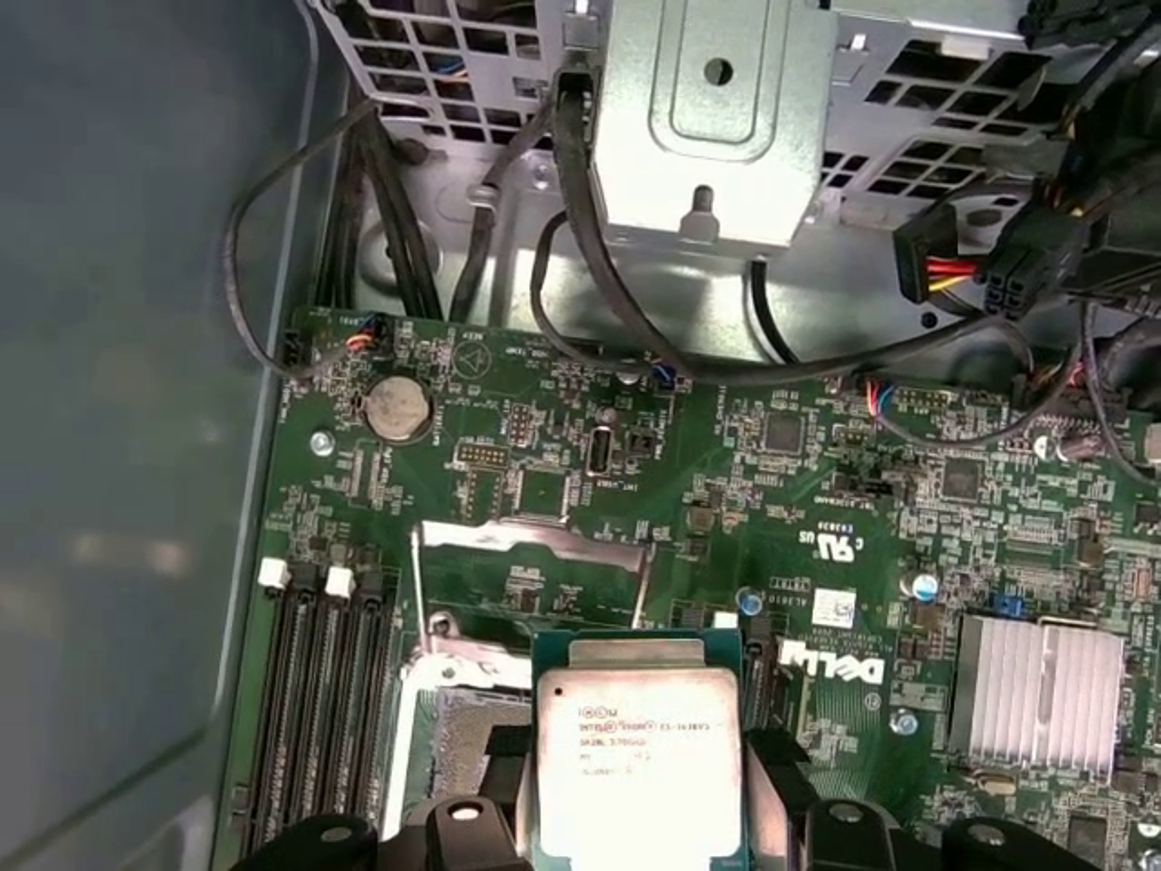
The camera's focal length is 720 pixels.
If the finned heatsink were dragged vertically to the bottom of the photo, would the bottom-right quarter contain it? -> yes
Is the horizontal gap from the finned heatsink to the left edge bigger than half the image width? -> yes
